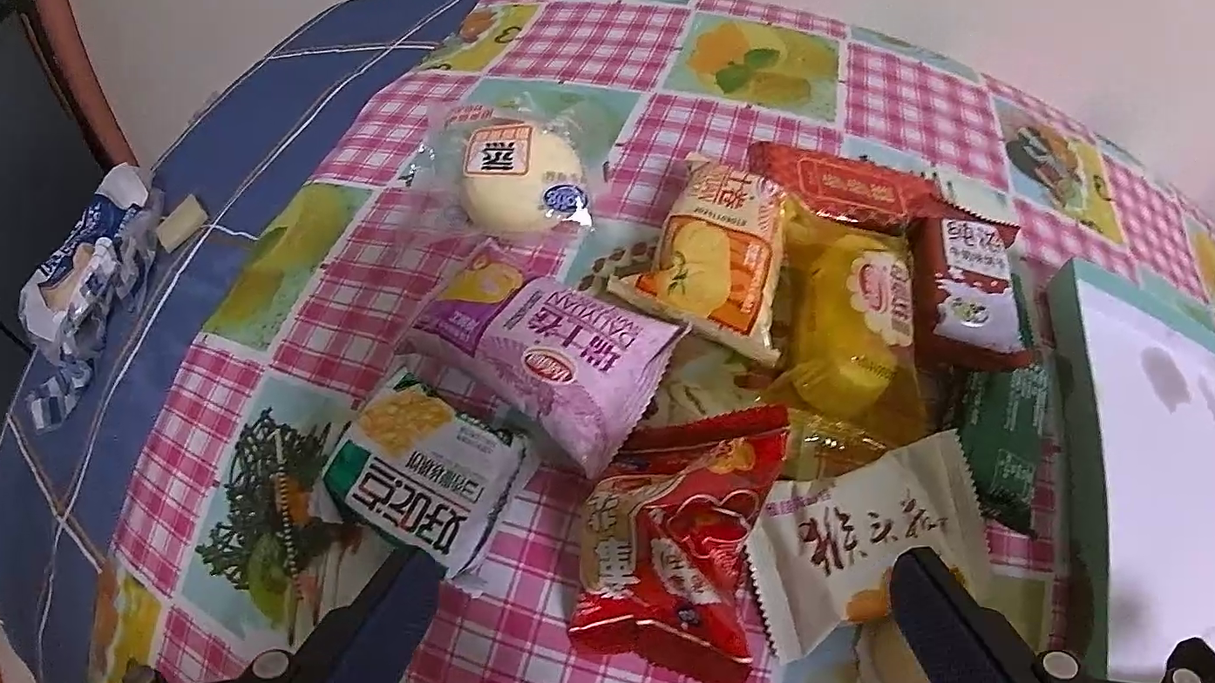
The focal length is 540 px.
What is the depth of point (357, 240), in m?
0.24
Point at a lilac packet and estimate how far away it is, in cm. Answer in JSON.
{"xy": [583, 363], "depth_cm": 17.5}
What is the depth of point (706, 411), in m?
0.21
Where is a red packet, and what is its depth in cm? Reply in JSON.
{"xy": [675, 505], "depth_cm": 13.6}
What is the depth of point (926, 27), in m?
0.33
